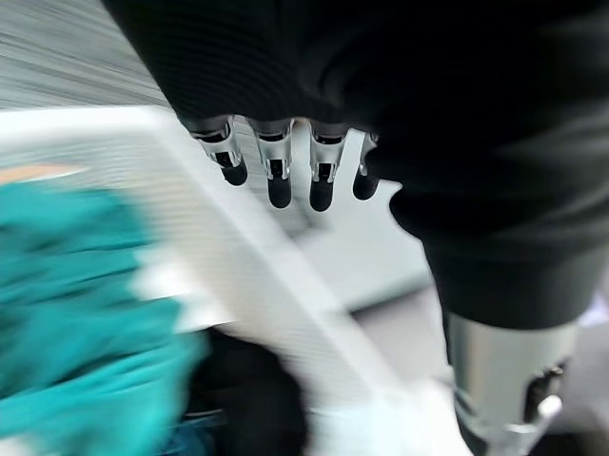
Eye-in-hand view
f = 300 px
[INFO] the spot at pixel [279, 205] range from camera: 18.8 centimeters
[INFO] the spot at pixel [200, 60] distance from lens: 6.4 centimeters
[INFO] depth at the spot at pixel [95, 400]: 20.8 centimeters
